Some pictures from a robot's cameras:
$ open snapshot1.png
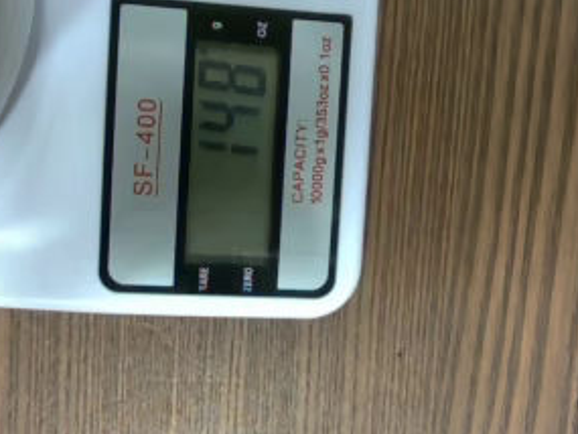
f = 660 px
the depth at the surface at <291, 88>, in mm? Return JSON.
{"value_mm": 154}
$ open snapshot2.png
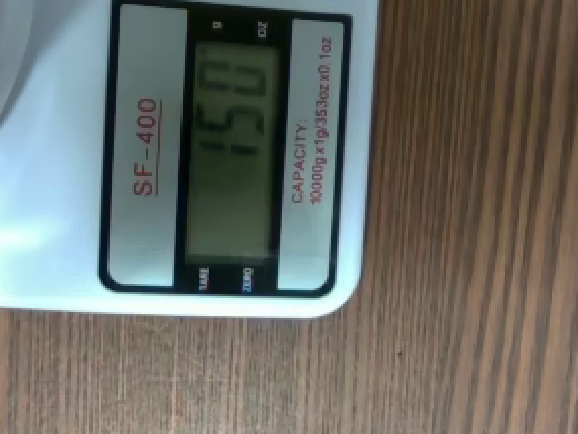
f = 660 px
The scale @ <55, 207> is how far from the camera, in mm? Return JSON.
{"value_mm": 152}
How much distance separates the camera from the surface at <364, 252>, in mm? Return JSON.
{"value_mm": 177}
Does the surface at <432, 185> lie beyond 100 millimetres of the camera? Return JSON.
{"value": true}
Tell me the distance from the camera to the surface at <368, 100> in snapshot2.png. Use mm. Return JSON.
{"value_mm": 157}
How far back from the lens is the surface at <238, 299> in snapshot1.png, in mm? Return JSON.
{"value_mm": 158}
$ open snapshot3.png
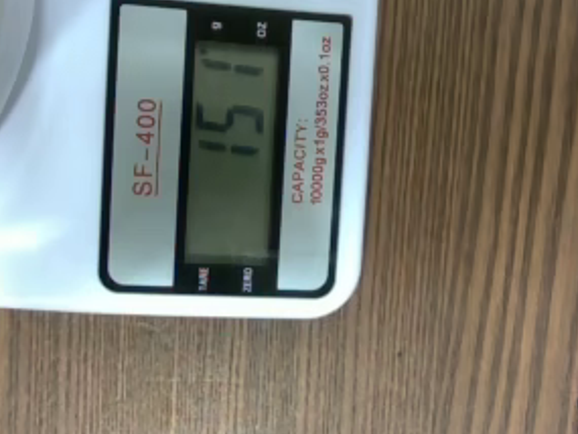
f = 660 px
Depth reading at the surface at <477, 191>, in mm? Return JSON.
{"value_mm": 175}
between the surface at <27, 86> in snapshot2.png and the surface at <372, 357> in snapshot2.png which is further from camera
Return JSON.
{"value": "surface at <372, 357> in snapshot2.png"}
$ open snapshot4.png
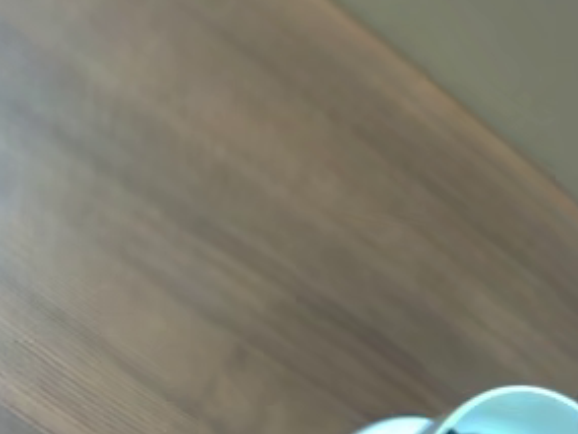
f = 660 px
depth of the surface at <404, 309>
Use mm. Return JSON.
{"value_mm": 459}
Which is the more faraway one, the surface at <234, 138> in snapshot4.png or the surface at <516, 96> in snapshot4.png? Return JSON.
{"value": "surface at <516, 96> in snapshot4.png"}
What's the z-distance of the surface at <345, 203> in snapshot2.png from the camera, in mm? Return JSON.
{"value_mm": 159}
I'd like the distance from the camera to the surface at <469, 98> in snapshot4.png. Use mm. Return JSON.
{"value_mm": 545}
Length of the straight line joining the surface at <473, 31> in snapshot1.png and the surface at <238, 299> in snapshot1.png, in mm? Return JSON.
{"value_mm": 92}
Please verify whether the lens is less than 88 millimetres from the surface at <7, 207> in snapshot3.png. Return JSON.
{"value": false}
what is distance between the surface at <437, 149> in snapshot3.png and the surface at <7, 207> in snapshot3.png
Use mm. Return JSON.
{"value_mm": 107}
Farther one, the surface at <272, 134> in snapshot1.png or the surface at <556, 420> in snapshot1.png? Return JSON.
{"value": "surface at <556, 420> in snapshot1.png"}
